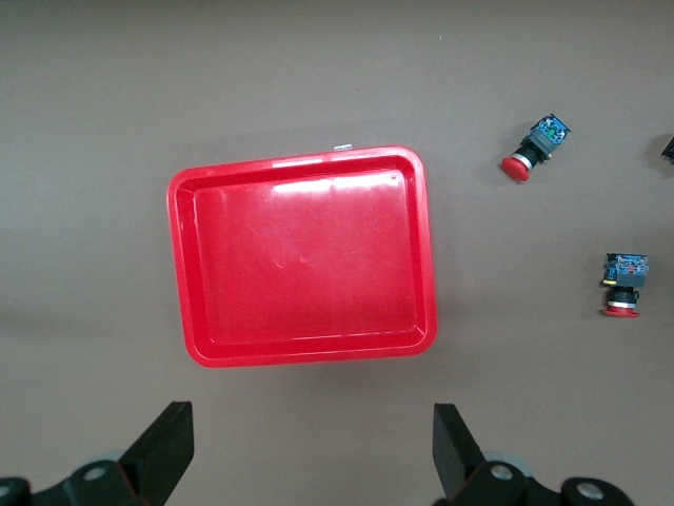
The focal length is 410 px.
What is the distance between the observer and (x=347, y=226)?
53.7cm

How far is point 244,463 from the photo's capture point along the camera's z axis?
59.5 cm

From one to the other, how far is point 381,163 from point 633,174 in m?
0.316

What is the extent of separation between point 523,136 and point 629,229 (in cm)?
17.9

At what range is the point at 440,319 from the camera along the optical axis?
546 millimetres

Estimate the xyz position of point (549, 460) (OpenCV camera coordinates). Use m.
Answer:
(0.287, 0.278, 0.556)

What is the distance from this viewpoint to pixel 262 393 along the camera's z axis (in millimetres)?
580

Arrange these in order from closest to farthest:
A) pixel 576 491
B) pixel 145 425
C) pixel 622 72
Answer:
pixel 576 491, pixel 622 72, pixel 145 425

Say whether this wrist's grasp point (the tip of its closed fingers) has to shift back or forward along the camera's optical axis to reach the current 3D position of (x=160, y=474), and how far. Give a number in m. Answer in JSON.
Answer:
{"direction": "back", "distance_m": 0.040}

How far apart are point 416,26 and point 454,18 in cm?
4.7

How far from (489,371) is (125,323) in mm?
515

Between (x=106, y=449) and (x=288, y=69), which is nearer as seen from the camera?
(x=288, y=69)

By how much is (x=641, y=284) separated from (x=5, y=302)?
0.871m

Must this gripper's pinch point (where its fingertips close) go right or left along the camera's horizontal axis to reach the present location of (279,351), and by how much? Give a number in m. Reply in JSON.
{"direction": "left", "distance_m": 0.071}

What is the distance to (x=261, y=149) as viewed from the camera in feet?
1.772

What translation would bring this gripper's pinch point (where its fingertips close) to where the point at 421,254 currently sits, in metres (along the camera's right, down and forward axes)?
(0.112, -0.066, 0.346)

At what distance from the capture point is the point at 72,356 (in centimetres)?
59.9

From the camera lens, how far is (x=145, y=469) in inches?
4.55

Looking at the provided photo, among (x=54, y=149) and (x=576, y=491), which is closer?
(x=576, y=491)

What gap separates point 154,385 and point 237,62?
466 millimetres

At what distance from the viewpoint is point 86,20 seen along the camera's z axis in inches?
21.26

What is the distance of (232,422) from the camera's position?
0.590 metres

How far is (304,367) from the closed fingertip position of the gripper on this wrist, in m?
0.417

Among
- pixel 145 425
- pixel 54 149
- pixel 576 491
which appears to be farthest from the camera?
pixel 145 425

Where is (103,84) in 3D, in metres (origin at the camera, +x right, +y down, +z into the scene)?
(-0.320, -0.234, 0.548)

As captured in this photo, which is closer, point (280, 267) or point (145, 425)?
point (280, 267)

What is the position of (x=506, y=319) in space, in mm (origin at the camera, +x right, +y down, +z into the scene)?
(220, 83, 540)
